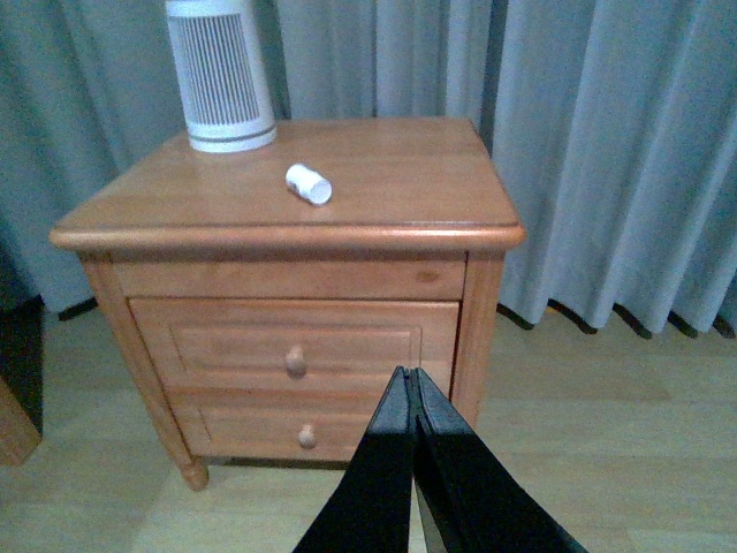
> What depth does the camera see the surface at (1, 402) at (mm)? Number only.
764
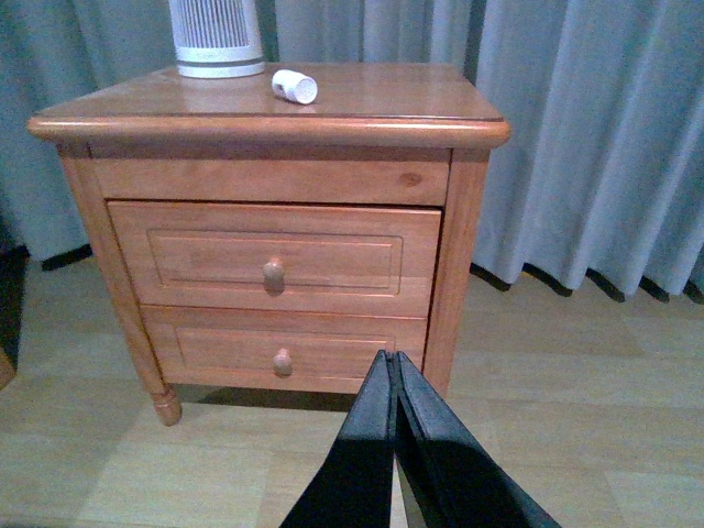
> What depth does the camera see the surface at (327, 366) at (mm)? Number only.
606
